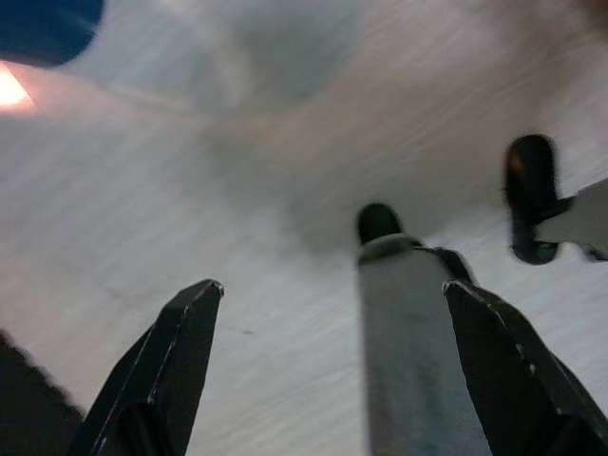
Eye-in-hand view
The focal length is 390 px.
depth reading for the spot at pixel column 253, row 321: 25.8 inches
the spot at pixel column 191, row 389 z distance from camera: 3.4 inches
the spot at pixel column 43, row 368 distance to camera: 29.3 inches
farther of the spot at pixel column 420, row 72 and the spot at pixel column 324, row 361: the spot at pixel column 324, row 361
spatial distance the spot at pixel column 420, row 72 to the spot at pixel column 369, row 62: 3.0 inches
viewer distance to the spot at pixel column 320, row 114: 23.0 inches
